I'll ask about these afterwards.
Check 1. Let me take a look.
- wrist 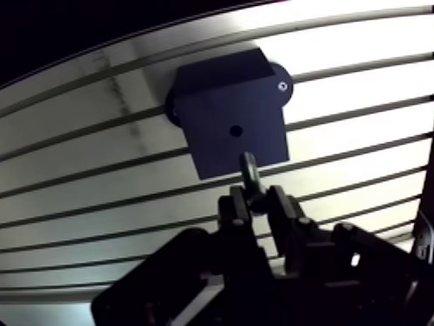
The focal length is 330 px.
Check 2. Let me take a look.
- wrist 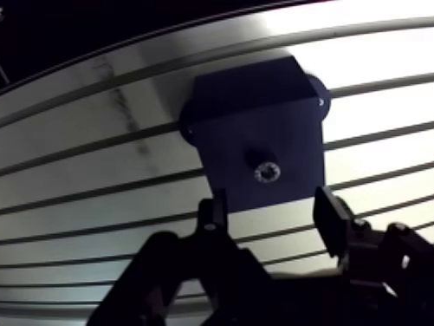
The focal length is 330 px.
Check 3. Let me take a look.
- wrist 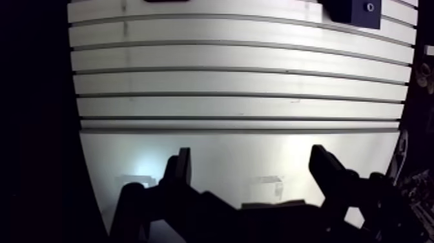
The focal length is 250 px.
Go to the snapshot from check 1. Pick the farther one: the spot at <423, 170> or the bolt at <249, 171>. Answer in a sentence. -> Between the spot at <423, 170> and the bolt at <249, 171>, the greater distance from the camera belongs to the spot at <423, 170>.
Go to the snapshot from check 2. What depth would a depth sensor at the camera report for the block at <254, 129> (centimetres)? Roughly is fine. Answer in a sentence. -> From the lens, the block at <254, 129> is about 19 centimetres away.
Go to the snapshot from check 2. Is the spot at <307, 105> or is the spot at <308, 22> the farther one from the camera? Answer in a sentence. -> Between the spot at <307, 105> and the spot at <308, 22>, the one lying at greater depth is the spot at <308, 22>.
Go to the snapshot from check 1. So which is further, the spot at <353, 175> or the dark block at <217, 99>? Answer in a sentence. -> Between the spot at <353, 175> and the dark block at <217, 99>, the object deeper in the scene is the spot at <353, 175>.
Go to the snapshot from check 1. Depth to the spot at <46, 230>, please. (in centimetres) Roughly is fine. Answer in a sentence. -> From the lens, the spot at <46, 230> is about 40 centimetres away.
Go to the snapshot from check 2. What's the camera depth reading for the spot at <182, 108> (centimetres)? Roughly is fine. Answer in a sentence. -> The z-distance from the camera to the spot at <182, 108> is 25 centimetres.
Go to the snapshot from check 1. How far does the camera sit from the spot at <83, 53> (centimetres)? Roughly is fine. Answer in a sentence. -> The depth of the spot at <83, 53> is 27 centimetres.
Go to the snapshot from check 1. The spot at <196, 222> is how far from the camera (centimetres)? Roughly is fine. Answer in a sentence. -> From the lens, the spot at <196, 222> is about 40 centimetres away.
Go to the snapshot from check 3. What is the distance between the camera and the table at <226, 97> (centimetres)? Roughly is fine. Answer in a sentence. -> The table at <226, 97> lies at roughly 48 centimetres from the camera.
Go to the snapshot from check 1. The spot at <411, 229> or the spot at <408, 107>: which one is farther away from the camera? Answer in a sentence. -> Comparing the spot at <408, 107> and the spot at <411, 229>, the more distant object is the spot at <411, 229>.
